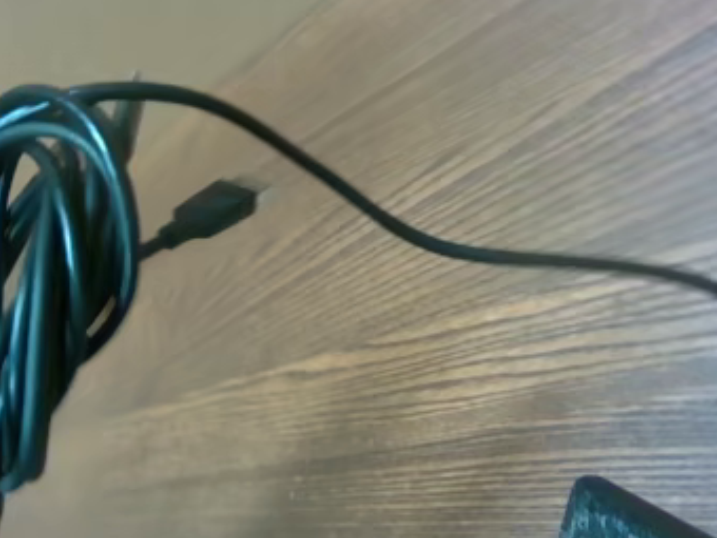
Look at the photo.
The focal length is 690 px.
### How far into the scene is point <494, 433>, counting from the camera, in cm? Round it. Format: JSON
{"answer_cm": 38}

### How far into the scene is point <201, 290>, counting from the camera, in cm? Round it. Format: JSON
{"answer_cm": 63}

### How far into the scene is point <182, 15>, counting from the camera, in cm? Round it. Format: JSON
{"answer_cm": 68}

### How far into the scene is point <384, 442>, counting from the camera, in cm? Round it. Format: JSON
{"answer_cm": 42}

